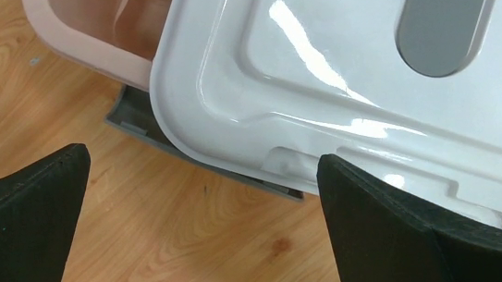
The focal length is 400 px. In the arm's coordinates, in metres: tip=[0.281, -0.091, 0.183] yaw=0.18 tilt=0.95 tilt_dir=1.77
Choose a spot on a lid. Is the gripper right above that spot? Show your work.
Lid: at (373, 42)
Where the gripper would land: (201, 157)
Offset right in the image ~ 0.067 m
Offset up in the image ~ 0.047 m
Image right, in the arm's axes = (cos(yaw), sin(yaw)) = (cos(0.18), sin(0.18)) = (0.984, 0.179)
Image up, in the arm's axes = (-sin(yaw), cos(yaw)) = (-0.179, 0.984)
Move = offset right * image right + offset up * image up = 0.067 * (0.984, 0.179) + 0.047 * (-0.179, 0.984) = (0.058, 0.058) m
Goal = tip + move = (0.281, -0.091) + (0.058, 0.058) = (0.339, -0.033) m
Distance to move = sqrt(0.058**2 + 0.058**2) = 0.082 m
Lined up (within 0.02 m)? 0.082 >= 0.02, so no
